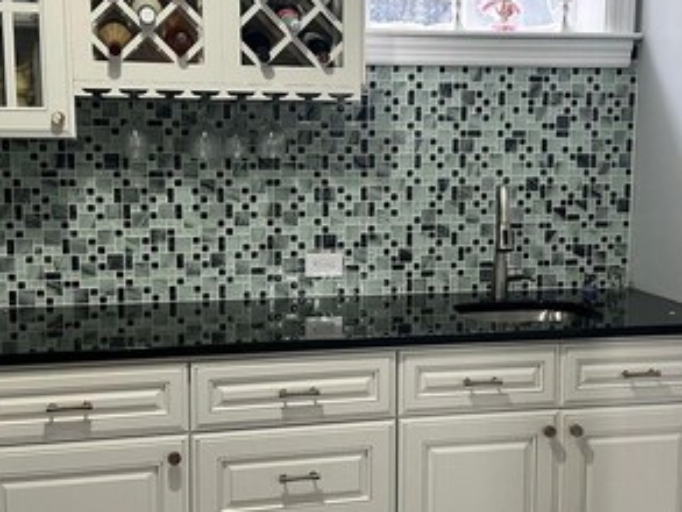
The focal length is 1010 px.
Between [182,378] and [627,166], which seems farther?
[627,166]

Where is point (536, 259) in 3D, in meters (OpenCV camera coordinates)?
(0.64, 0.01, 3.27)

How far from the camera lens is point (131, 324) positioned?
2715mm

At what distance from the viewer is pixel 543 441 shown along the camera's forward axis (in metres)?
2.70

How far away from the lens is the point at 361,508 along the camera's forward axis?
2617 millimetres

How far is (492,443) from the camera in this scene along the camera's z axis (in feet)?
8.77

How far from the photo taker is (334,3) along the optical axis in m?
2.73

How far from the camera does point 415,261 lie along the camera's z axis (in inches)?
126

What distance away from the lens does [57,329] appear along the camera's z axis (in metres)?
2.67

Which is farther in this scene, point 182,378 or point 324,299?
point 324,299

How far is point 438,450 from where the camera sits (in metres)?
2.64

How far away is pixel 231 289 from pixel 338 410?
2.11 ft

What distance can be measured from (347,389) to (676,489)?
0.99 m

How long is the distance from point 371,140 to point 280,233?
0.40 meters

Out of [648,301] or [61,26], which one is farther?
[648,301]

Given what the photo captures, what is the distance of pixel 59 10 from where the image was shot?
2568 mm

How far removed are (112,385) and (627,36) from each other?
6.26ft

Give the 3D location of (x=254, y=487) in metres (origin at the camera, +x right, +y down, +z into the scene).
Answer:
(-0.21, 0.58, 2.55)

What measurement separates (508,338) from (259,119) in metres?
1.00

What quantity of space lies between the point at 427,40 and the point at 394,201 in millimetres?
498

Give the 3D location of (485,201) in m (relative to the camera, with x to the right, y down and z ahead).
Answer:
(0.46, -0.17, 3.21)
